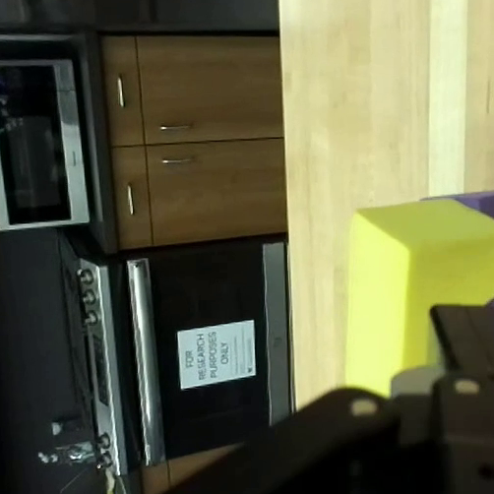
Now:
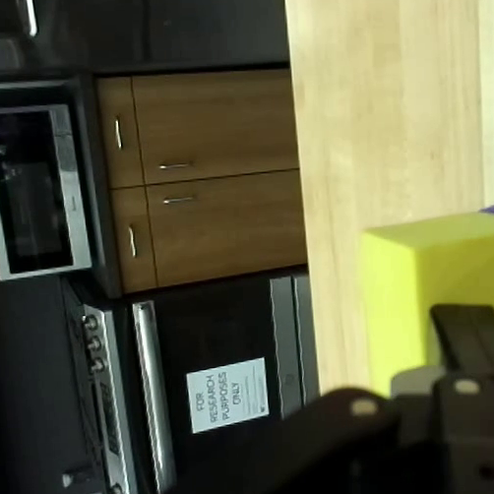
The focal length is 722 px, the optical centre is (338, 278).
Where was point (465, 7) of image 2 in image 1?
[420, 25]
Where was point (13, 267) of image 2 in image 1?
[12, 218]
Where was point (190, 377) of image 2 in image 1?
[181, 335]
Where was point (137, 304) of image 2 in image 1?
[132, 261]
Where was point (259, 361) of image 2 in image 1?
[248, 323]
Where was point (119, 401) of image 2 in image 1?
[111, 354]
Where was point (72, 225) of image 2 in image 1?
[71, 180]
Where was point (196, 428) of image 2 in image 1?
[184, 384]
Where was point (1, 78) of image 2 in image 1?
[6, 30]
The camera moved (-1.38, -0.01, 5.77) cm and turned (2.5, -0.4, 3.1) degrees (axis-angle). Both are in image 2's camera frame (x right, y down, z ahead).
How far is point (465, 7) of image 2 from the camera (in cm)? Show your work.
In image 1: (420, 25)
Lens distortion: small
Without the rotation = (420, 25) rotated by (-2.5, 0.4, -3.1) degrees = (411, 56)
Parallax in x = 411 - 465 = -54 px
Pixels from centre = 411 - 338 = 73 px
Depth = (focal length × move right - pixels from centre × move ahead) / parallax = (722 × (-1.38) - 73 × 5.77) / (-54) = (-996.36 - 421.21) / (-54) = -1417.57 / (-54) = 26.3 cm
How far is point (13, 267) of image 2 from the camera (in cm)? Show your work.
In image 1: (12, 218)
Lens distortion: small
Without the rotation = (12, 218) rotated by (-2.5, 0.4, -3.1) degrees = (17, 267)
Parallax in x = 17 - 13 = 4 px, too small to triangulate
Depth by eye ≈ 242.2 cm
